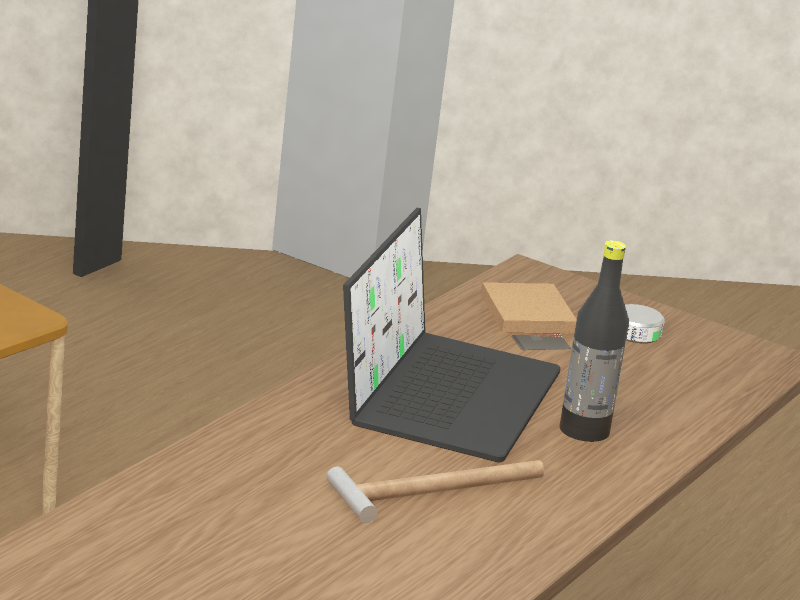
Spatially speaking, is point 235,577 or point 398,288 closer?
point 235,577

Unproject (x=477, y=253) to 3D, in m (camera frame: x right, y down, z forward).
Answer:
(0.214, -0.128, 5.954)

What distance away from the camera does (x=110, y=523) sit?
282.2 cm

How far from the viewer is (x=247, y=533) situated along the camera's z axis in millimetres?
2838

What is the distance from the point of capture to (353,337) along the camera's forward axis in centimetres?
310.7

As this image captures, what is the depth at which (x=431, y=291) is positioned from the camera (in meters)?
5.76

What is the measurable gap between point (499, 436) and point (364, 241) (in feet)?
8.54

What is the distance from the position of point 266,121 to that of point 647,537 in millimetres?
1696

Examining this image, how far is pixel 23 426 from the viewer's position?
4823 millimetres

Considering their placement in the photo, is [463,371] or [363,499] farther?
[463,371]

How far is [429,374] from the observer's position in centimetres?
330.5

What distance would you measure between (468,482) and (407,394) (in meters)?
0.27

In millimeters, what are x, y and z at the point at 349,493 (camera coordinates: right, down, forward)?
(-68, 262, 2920)

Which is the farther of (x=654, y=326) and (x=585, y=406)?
(x=654, y=326)

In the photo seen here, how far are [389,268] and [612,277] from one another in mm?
349

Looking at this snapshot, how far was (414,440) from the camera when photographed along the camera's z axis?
3125mm

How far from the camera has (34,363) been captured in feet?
16.77
